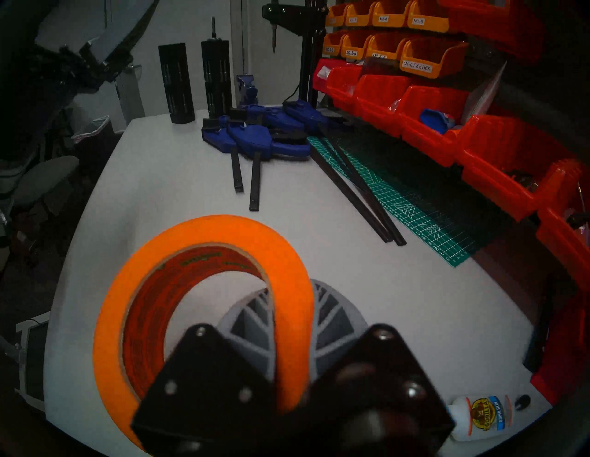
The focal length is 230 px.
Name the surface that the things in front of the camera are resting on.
A white tabletop in a workshop.
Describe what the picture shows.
A gripper holds a roll of orange tape over a white table, with blue and black clamps, a green cutting mat, a small white bottle and rows of red and orange parts bins around it.
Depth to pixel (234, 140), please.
about 41.9 centimetres
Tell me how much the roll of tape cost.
I can't tell the tape's price from the photo.
